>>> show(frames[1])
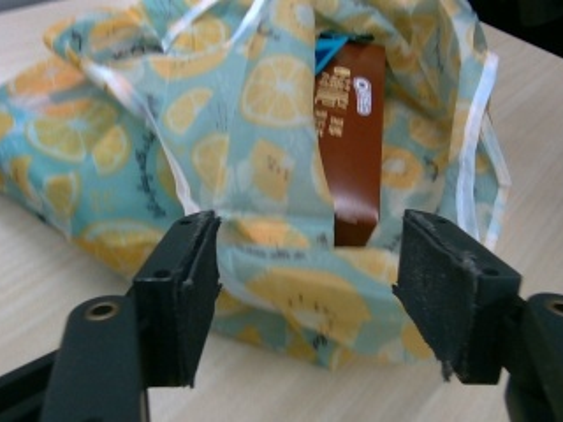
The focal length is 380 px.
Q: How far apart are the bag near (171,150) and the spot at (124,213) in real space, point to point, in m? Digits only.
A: 0.037
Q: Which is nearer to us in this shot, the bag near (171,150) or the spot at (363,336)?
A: spot at (363,336)
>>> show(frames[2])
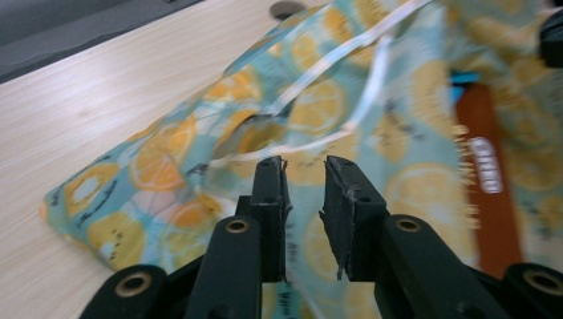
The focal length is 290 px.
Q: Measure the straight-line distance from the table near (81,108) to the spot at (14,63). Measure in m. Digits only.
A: 1.357
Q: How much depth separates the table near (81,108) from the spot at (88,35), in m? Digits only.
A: 1.034
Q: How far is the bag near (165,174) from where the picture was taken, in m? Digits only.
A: 0.170
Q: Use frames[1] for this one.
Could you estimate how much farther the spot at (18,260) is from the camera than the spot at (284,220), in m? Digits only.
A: 0.032
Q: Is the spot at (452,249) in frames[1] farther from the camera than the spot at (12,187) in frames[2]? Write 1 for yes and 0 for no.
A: 0
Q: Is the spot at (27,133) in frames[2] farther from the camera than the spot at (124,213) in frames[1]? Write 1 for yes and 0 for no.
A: 1
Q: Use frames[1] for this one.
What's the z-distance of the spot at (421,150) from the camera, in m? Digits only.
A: 0.272
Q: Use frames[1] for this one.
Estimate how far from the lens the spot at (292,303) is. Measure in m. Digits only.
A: 0.139
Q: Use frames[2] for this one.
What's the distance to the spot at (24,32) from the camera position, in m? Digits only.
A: 1.292
